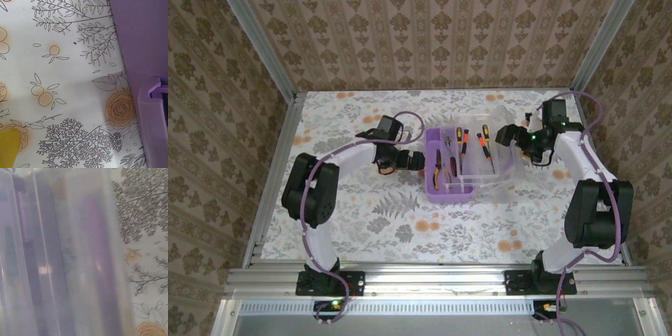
How big is the sideways gap from the hand to the lid at (50, 249), and which way? Give it in cm. Positive means left. 4.6
Forward distance along the gripper's axis, fingertips to the lid at (50, 249)? Give it in cm. 15.3
